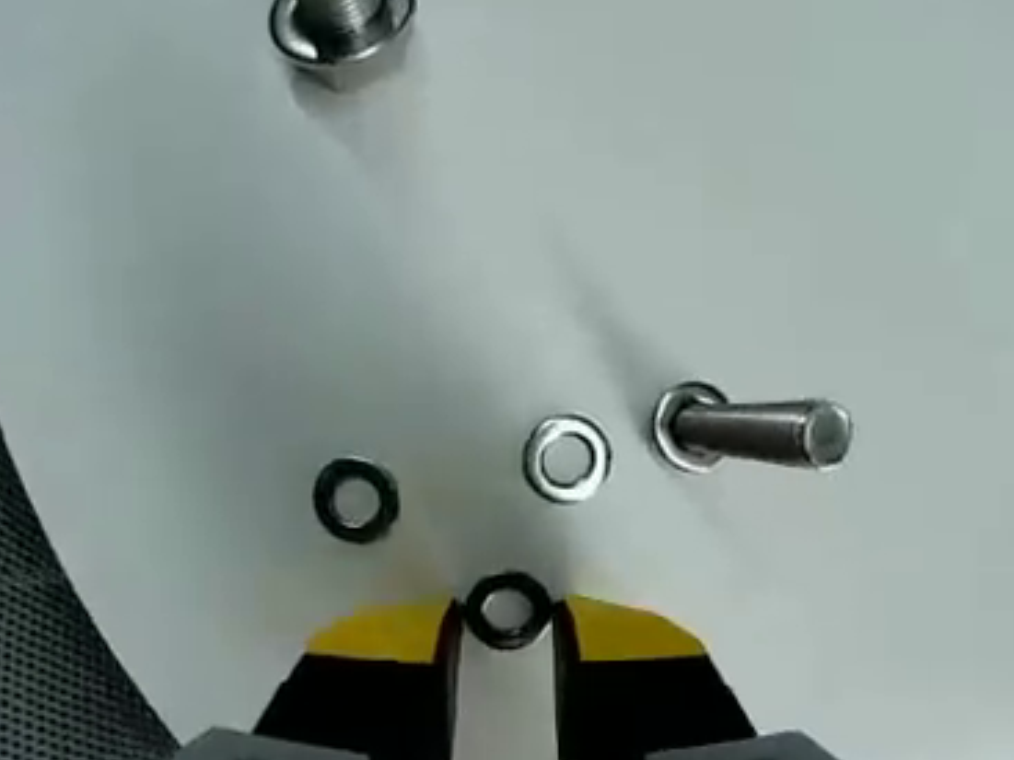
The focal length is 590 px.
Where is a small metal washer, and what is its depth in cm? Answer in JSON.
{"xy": [562, 426], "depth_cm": 12.6}
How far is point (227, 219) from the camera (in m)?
0.132
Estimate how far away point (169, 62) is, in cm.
13.7
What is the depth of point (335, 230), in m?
0.131
